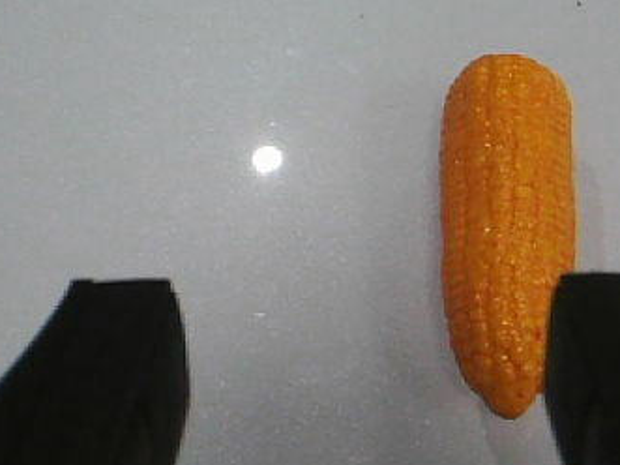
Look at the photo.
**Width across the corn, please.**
Roughly 0.045 m.

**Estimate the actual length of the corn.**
About 0.130 m, I think.

